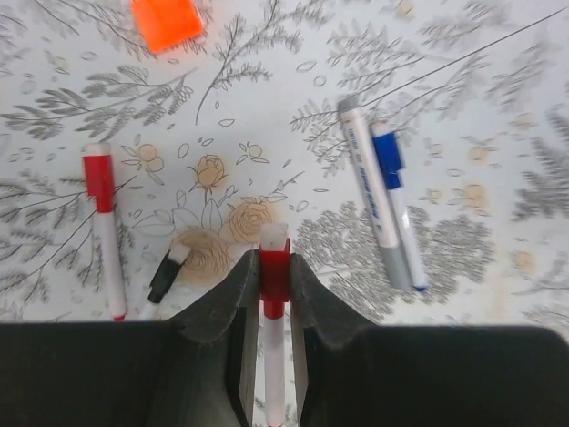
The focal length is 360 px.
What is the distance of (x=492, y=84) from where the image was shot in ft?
0.70

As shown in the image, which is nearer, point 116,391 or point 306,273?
point 116,391

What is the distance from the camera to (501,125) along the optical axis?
21.8cm

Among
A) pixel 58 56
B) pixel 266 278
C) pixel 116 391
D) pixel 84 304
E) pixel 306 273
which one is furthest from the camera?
pixel 84 304

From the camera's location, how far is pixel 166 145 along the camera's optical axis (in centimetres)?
21.0

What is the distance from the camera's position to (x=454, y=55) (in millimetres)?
209

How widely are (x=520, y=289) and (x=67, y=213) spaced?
29.8cm

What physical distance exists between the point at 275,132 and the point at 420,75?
3.59 inches

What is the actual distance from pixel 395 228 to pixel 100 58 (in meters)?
0.20

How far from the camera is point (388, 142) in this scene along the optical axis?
20.4cm

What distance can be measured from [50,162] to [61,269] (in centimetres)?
6.7

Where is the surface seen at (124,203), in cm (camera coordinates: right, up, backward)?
(-9.8, 0.6, -21.6)

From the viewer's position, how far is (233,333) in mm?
68

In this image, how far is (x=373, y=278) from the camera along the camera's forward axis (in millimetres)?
234

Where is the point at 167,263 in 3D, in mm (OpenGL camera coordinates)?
(-70, -30, -211)

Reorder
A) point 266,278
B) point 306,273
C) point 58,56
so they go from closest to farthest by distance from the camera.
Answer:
point 306,273
point 266,278
point 58,56

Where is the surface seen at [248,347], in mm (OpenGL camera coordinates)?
(-9, -33, -87)

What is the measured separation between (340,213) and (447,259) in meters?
0.08

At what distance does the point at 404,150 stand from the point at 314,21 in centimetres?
9.1

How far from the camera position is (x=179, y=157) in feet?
0.69

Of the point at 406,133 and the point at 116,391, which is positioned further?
the point at 406,133

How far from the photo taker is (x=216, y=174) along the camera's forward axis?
0.706ft
